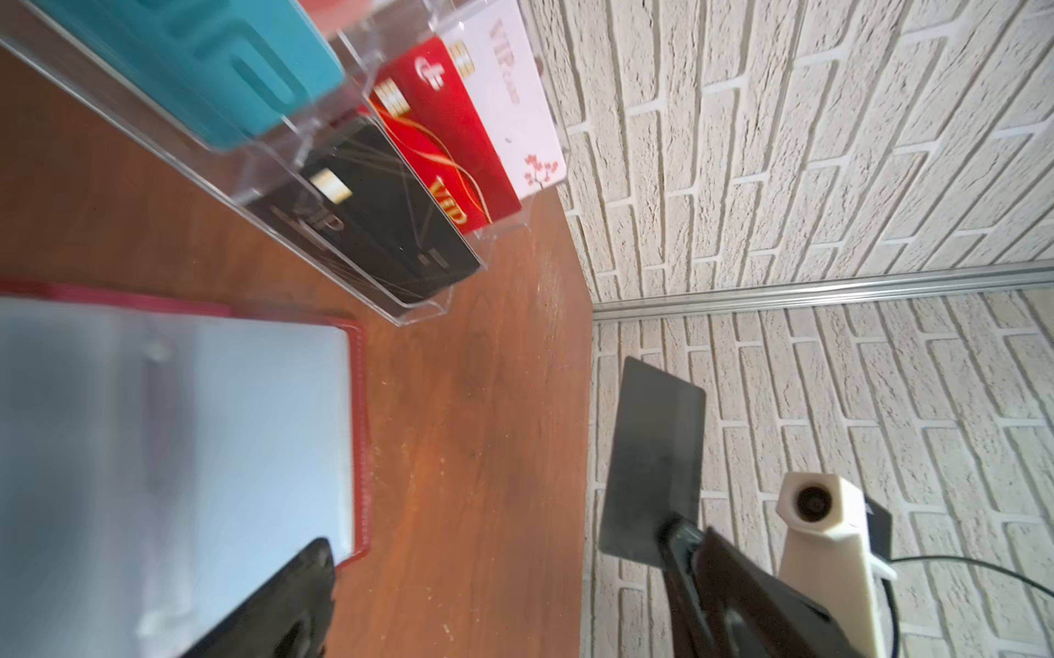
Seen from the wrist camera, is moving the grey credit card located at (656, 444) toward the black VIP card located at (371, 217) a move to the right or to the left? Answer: left
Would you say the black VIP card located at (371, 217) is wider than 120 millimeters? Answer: no
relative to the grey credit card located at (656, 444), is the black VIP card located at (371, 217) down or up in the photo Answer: up
